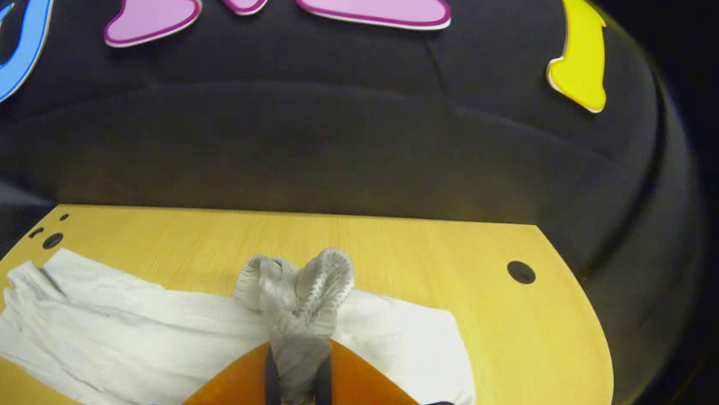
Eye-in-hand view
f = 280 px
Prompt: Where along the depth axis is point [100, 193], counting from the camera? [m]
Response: 0.355 m

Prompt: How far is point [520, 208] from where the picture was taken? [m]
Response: 0.505 m

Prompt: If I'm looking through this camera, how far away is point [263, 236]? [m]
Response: 0.370 m

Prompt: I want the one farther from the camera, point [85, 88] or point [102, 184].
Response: point [102, 184]

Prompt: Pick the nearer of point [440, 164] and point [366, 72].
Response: point [366, 72]

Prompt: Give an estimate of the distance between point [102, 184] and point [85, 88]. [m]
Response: 0.227 m

